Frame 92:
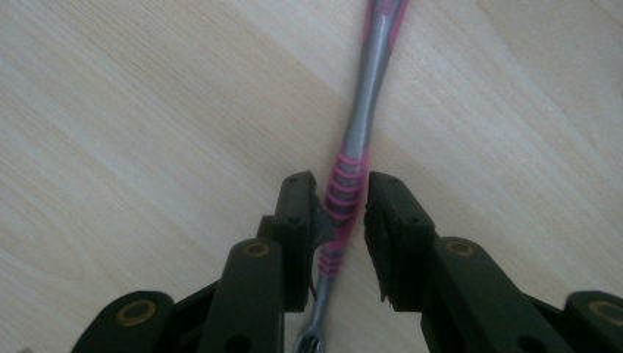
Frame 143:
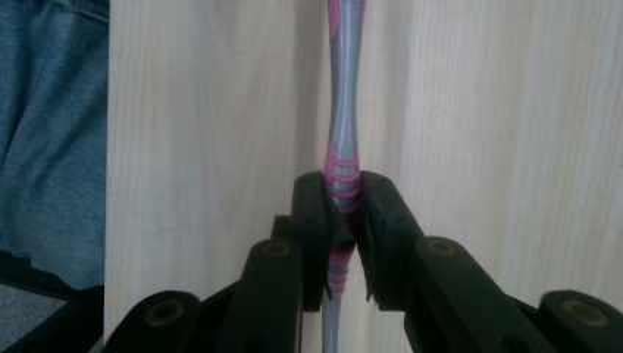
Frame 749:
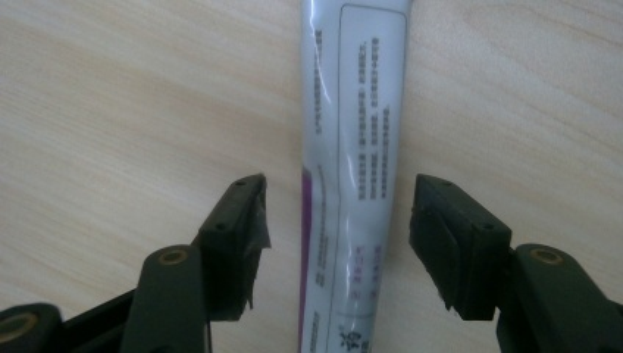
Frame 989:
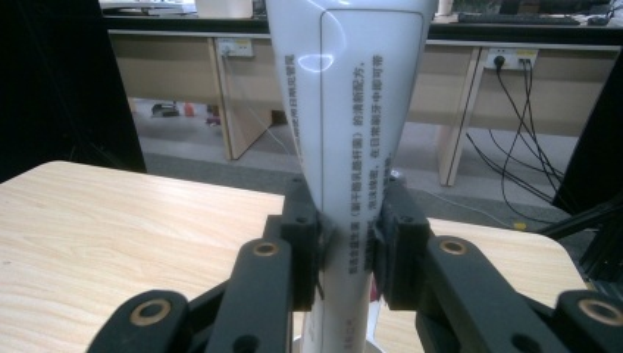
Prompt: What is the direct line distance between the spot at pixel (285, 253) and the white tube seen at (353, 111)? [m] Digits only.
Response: 0.034

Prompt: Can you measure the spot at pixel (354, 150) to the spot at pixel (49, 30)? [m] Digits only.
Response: 1.509

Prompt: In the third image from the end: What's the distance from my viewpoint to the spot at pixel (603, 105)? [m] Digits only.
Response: 0.138

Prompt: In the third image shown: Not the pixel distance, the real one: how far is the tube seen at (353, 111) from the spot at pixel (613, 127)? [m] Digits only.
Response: 0.096

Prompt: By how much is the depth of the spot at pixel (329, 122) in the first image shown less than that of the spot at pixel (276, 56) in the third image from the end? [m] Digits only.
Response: 0.025

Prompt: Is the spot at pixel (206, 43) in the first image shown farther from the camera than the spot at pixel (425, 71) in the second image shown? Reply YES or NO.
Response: NO

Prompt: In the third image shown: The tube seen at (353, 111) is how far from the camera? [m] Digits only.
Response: 0.105

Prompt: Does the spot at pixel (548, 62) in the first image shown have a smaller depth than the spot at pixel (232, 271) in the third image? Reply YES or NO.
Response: NO

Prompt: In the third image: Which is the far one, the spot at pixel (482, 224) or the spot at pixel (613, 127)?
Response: spot at pixel (613, 127)

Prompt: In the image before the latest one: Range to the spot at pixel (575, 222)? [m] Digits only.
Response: 0.123

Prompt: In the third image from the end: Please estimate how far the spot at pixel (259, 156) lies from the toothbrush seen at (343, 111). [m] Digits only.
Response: 0.072

